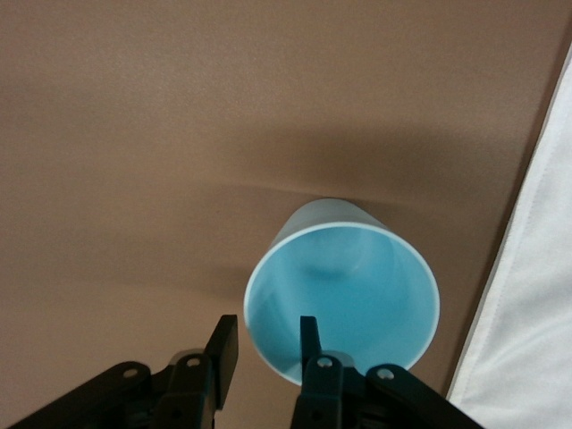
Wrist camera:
Q1. the depth at the blue cup near column 344, row 299 in centimetres? A rough figure will do.
A1. 20

Q2. Straight-line distance, the spot at pixel column 447, row 18 to the spot at pixel column 315, row 159 in centimetres? A rough figure will do.
A2. 10

Q3. How far is the spot at pixel column 296, row 24 from where the picture was taken in centimetres? A rough figure will do.
A3. 18

Q4. Tell me how far into the scene the spot at pixel column 183, row 187 sits, measured from the camera. (Unit: centimetres) A rough figure will do.
A4. 21

Q5. hey which is further back, the spot at pixel column 447, row 18 or the spot at pixel column 229, row 339
A5. spot at pixel column 447, row 18

Q6. Need depth of the spot at pixel column 96, row 50 from the camera. (Unit: centimetres) A rough figure will do.
A6. 19

Q7. Estimate the real-world distance between the spot at pixel column 229, row 339 and the blue cup near column 344, row 299. (Unit: centimetres) A rough figure will do.
A7. 8

